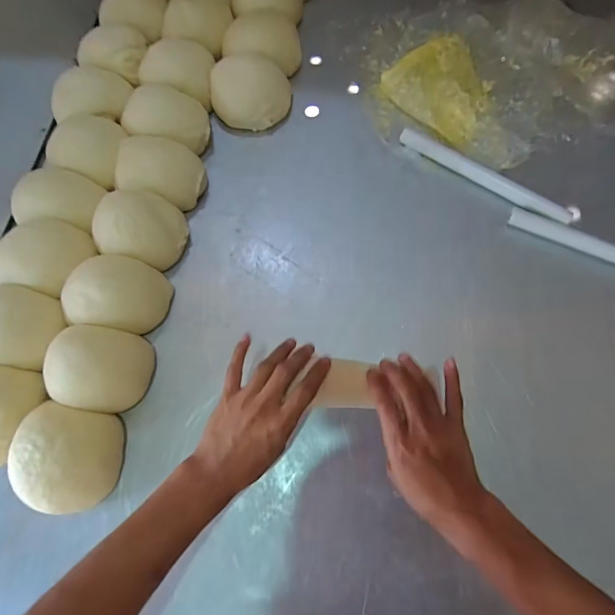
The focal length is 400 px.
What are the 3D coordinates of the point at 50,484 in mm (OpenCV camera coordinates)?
(-259, 178, 407)

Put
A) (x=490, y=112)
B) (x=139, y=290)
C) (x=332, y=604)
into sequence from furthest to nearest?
(x=490, y=112) → (x=139, y=290) → (x=332, y=604)

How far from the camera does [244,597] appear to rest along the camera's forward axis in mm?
414

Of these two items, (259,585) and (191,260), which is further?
(191,260)

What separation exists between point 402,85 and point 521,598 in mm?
626

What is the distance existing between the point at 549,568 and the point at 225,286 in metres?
0.428

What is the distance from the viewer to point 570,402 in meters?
0.472

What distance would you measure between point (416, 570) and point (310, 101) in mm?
644

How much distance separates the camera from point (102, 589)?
280 millimetres

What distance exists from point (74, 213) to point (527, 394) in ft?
1.977

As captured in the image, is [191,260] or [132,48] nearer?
[191,260]

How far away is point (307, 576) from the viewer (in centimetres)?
41.7

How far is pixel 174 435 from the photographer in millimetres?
469

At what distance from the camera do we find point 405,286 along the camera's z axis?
0.514 meters

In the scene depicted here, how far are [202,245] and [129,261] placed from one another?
97 millimetres

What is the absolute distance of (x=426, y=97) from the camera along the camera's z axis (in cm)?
57.6

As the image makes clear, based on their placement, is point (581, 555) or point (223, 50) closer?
point (581, 555)

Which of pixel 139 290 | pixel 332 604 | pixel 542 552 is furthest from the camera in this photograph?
pixel 139 290

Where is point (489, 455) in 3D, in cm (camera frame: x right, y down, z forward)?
(20.5, 16.7, 45.5)

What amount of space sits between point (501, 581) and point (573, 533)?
18.0 cm

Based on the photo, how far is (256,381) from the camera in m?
0.370

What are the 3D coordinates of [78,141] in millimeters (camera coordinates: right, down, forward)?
(-304, -221, 536)

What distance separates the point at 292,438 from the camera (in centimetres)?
46.0
